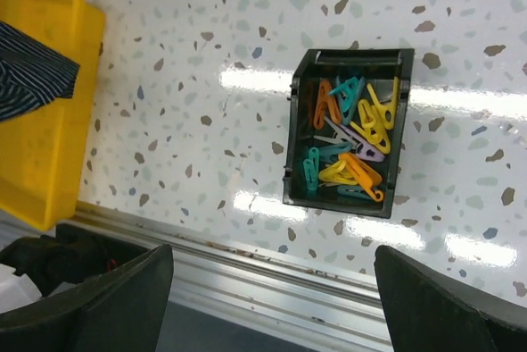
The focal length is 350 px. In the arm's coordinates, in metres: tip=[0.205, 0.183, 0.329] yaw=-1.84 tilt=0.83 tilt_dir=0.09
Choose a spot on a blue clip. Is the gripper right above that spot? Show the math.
Blue clip: at (349, 90)
Going straight down, the gripper lands at: (359, 201)
Offset right in the image ≈ -0.017 m
Offset up in the image ≈ 0.126 m
Image right, in the arm's axes = (cos(yaw), sin(yaw)) = (cos(-1.84), sin(-1.84)) = (-0.266, -0.964)
Image up, in the arm's axes = (-sin(yaw), cos(yaw)) = (0.964, -0.266)
Move = offset right × image right + offset up × image up = -0.017 × (-0.266, -0.964) + 0.126 × (0.964, -0.266) = (0.126, -0.017) m
Target = tip + move = (0.205, 0.183) + (0.126, -0.017) = (0.331, 0.166) m
Length of the move = √(0.126² + (-0.017)²) = 0.127 m
Lined up (within 0.02 m)? 0.127 ≥ 0.02, so no
